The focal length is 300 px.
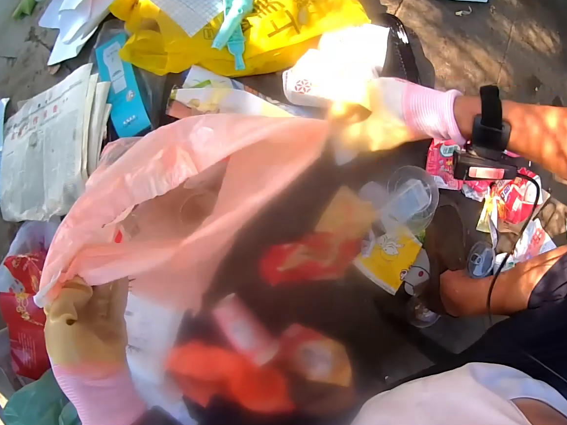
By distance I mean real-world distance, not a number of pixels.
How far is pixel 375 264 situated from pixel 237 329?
0.29m

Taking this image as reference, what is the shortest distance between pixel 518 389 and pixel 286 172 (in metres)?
0.37

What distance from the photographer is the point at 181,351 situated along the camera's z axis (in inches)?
20.07

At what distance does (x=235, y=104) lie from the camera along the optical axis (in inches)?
19.03

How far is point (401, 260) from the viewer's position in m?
0.57

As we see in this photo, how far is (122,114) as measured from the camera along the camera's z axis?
0.46 m

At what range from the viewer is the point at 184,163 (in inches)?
11.26

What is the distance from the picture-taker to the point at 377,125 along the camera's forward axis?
0.948 feet

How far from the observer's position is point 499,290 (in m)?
0.38

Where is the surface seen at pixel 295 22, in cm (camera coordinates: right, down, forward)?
(0.3, -31.9, 43.8)

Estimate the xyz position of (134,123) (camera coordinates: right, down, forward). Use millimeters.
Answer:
(-266, -157, 466)

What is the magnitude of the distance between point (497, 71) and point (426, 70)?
0.21 metres

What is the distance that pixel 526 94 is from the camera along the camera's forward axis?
0.56m

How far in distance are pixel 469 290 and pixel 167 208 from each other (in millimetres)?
544

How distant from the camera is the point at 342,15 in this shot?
1.492ft

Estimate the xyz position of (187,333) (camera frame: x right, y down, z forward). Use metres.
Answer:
(-0.189, 0.218, 0.515)

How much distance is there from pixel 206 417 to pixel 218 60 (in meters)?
0.60
